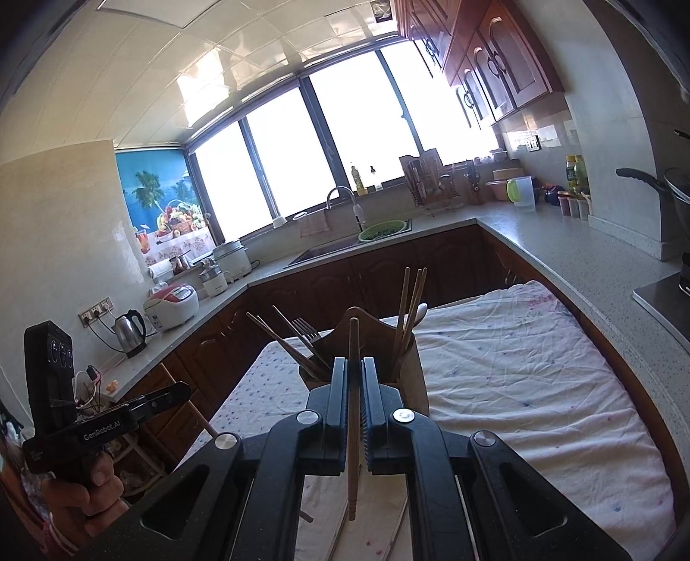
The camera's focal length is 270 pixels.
Estimate depth: the point at [228, 343]. (Unit: cm)

139

depth from camera for the point at [516, 352]
(Unit: cm)

39

Determine the distance from the point at [457, 253] to the point at [274, 171]. (Unit: cm)

167

From this vantage point, how far off is the point at [274, 171], in cm?

206

Please tell me the depth of the point at [457, 253] as seen from the camera. (Unit: cm)

129

What is the depth value of the point at [480, 266], in cm?

128

